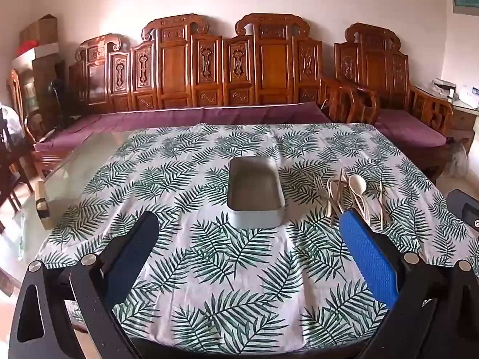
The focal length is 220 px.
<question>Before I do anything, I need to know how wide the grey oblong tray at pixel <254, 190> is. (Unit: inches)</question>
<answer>5.4</answer>
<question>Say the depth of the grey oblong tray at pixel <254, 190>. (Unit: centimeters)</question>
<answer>56.5</answer>
